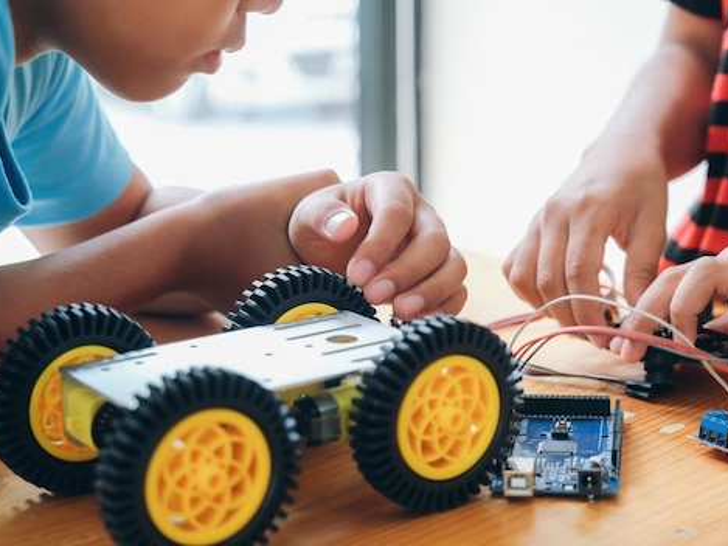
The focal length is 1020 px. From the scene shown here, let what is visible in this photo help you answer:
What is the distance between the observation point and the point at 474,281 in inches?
42.1

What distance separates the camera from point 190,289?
2.98ft

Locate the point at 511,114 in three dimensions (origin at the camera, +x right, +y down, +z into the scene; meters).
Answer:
(0.29, -0.31, 2.01)

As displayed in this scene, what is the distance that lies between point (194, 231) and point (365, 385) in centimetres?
42

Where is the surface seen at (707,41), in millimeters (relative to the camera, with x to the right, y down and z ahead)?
(367, -248, 1086)

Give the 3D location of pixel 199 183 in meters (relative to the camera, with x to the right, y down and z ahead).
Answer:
(-0.33, -0.18, 2.03)

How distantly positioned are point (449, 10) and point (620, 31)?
440 mm

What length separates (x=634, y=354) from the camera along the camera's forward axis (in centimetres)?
70

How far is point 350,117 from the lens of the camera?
2124mm

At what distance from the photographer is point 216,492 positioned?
1.49ft

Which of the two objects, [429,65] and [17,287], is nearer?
[17,287]

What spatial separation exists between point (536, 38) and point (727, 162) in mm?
973

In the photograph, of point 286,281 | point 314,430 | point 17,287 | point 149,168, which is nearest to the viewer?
point 314,430

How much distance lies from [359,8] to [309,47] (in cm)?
13

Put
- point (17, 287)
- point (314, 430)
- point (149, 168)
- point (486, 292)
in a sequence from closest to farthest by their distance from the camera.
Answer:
point (314, 430)
point (17, 287)
point (486, 292)
point (149, 168)

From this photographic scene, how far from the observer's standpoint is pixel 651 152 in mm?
922

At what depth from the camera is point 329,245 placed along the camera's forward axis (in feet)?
2.80

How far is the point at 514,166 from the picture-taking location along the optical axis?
2.03 m

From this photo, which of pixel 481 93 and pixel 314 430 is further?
pixel 481 93

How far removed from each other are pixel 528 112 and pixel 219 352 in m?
1.54

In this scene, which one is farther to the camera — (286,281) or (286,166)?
(286,166)

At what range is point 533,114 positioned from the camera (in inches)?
77.3

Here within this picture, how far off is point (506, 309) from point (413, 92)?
1244 mm
